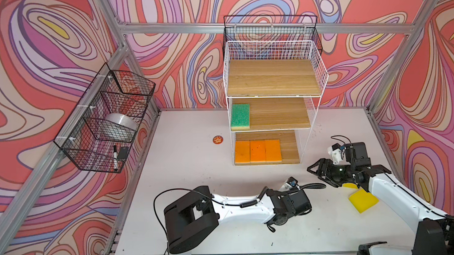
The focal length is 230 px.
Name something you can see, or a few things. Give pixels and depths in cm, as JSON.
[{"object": "green sponge", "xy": [240, 114], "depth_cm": 84.6}, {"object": "pale yellow sponge orange underside", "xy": [273, 153], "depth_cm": 102.4}, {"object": "silver tape roll", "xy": [121, 123], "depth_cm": 71.5}, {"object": "white wire wooden shelf rack", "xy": [282, 83], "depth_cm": 74.0}]
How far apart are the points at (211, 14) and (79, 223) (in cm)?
87.5
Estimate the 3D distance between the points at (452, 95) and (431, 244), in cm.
59.3
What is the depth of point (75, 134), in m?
0.66
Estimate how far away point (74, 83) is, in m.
0.71
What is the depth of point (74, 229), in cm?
69.3
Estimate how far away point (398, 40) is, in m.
0.99
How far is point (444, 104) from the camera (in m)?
0.80
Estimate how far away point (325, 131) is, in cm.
114.8
